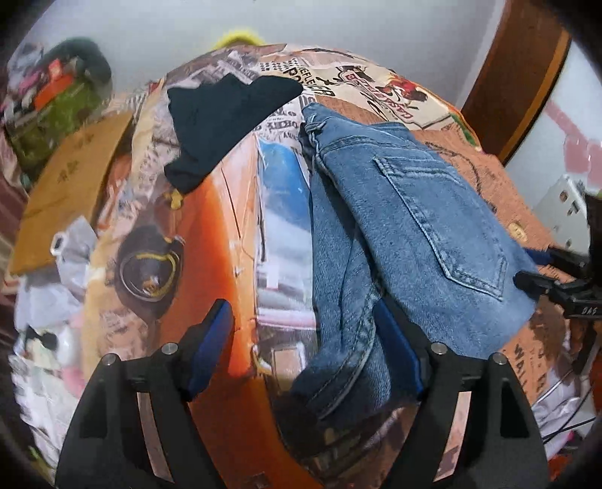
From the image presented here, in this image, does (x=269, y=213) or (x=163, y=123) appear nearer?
(x=269, y=213)

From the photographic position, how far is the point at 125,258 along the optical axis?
23.4 cm

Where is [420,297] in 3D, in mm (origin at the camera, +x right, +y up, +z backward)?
(64, -29, -110)

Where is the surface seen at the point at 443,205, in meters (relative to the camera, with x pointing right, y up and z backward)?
(0.108, 0.029, -0.151)

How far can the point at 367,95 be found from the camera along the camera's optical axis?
432mm

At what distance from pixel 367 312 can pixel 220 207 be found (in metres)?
0.163

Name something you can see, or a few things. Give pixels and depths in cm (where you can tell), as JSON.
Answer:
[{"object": "dark garment", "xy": [225, 116], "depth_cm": 35.5}, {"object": "printed bedspread", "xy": [210, 233], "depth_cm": 18.9}, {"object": "wooden door", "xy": [519, 75]}, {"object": "wooden board", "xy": [71, 177]}]

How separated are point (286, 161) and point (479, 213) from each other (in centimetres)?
19.1

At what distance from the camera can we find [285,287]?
136 mm

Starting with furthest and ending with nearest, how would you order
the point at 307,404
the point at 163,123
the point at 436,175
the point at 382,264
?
the point at 163,123
the point at 436,175
the point at 382,264
the point at 307,404

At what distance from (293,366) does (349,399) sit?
0.034 meters

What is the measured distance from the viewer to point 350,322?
0.109 m

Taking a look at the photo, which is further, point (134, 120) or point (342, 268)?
point (134, 120)

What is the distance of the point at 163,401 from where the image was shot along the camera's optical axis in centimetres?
4.6

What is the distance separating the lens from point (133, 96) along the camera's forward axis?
0.571 metres

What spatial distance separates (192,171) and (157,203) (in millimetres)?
72

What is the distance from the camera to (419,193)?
154mm

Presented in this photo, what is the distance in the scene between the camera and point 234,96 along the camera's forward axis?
15.90 inches
